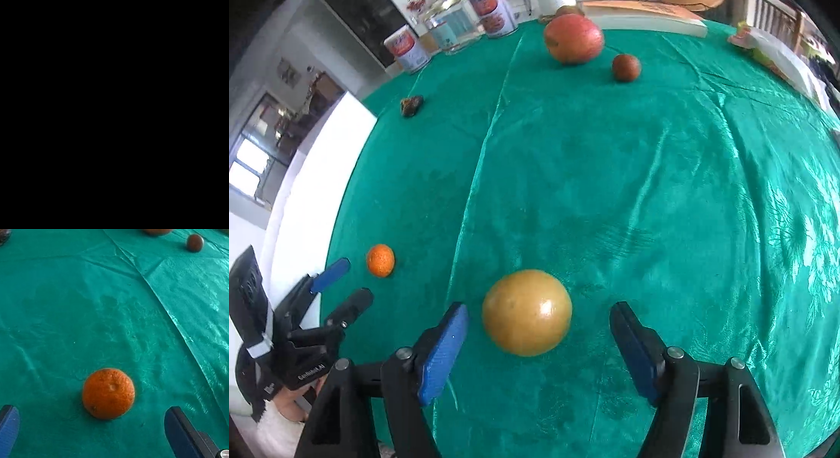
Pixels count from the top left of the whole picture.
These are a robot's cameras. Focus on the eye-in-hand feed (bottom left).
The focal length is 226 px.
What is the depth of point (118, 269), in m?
0.249
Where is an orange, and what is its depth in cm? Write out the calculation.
Position in the image: (108, 394)
Edges: (81, 394), (134, 394)
Size in the image = 134 - 81 = 53 px
Real size ~ 3.2 cm
Distance from the camera = focal length * real size / size in the image = 226 * 3.2 / 53 = 13.6 cm
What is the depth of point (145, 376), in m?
0.165
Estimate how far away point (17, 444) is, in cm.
12.2
